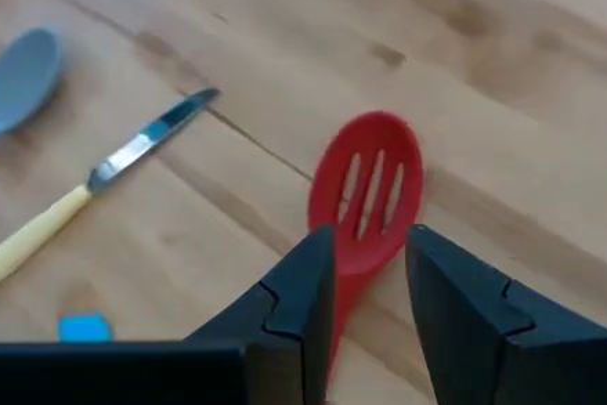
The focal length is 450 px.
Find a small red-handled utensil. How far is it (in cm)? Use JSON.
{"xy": [364, 199], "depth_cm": 23.7}
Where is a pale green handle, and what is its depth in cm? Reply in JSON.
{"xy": [2, 261], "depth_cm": 29.2}
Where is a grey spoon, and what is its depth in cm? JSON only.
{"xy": [17, 85], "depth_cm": 31.2}
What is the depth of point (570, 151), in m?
0.217
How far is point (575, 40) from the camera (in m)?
0.227
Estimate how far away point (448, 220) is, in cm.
22.7
